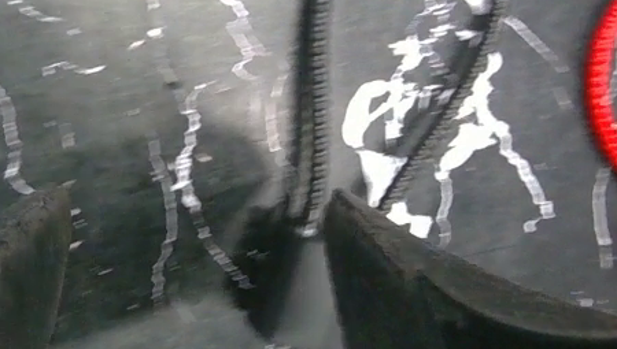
What distance separates pixel (513, 271) from the camera (centimeters)? A rough figure will do.

Its depth is about 22cm.

Is pixel (460, 248) nearer to the point the photo was taken from than pixel (252, 70)?

No.

In the actual world, pixel (460, 248) is how far from pixel (513, 290) (centimeters)? A rough figure will do.

I'd say 12cm.

What distance separates pixel (11, 86) from the camera (centimeters)? A rough figure will do.

13cm, roughly.

Does the gap between the lens and pixel (156, 329) exceed 10cm?

Yes.

Which is closer to the camera if you compare pixel (507, 100) and pixel (513, 290)?

pixel (513, 290)

Give an estimate of the distance between pixel (156, 329) and pixel (507, 100). Answer in centimeters. A rough figure will do.

Close to 13cm.

